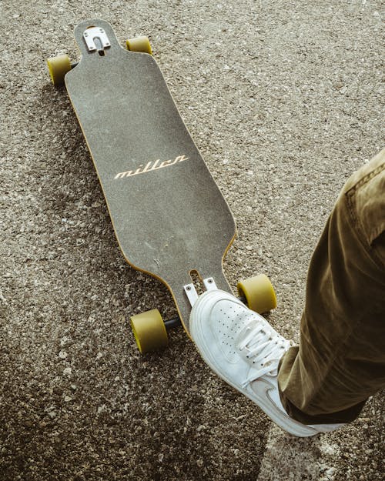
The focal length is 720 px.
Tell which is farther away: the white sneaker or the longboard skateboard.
the longboard skateboard
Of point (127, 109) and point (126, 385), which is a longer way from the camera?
point (127, 109)
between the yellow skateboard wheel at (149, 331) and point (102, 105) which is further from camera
point (102, 105)
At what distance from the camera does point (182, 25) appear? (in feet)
6.1 feet
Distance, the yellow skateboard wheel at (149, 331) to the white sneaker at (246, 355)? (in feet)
0.6 feet
